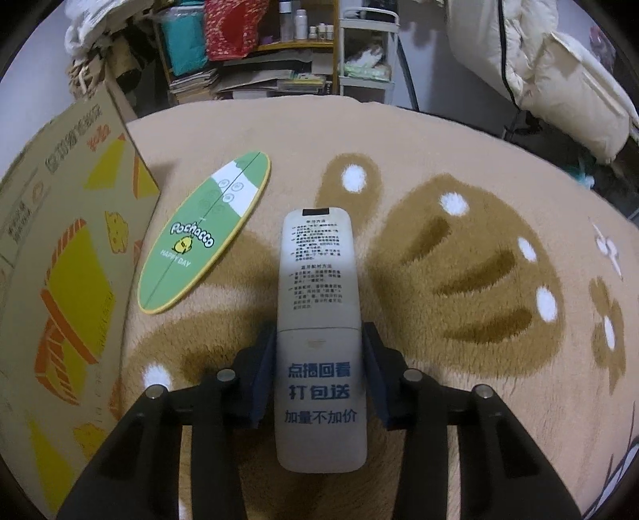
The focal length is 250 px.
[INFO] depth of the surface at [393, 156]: 19.4 centimeters
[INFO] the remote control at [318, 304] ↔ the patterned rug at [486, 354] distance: 10.1 centimeters
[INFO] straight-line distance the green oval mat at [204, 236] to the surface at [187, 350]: 7.0 centimeters
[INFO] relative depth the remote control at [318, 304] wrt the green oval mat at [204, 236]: -3.1 centimeters
